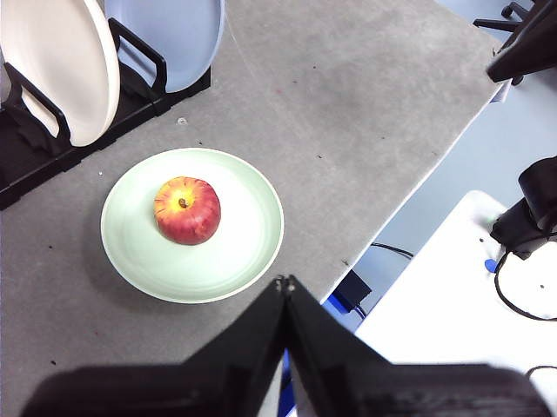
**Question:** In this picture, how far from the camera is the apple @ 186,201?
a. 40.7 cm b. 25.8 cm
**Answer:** a

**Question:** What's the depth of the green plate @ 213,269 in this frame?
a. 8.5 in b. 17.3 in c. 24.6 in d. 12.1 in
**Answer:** b

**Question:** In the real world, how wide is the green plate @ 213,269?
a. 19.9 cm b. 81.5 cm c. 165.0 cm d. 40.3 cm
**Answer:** a

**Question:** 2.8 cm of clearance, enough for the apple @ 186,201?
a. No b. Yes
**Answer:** a

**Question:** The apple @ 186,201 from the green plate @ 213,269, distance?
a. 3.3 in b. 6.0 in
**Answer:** a

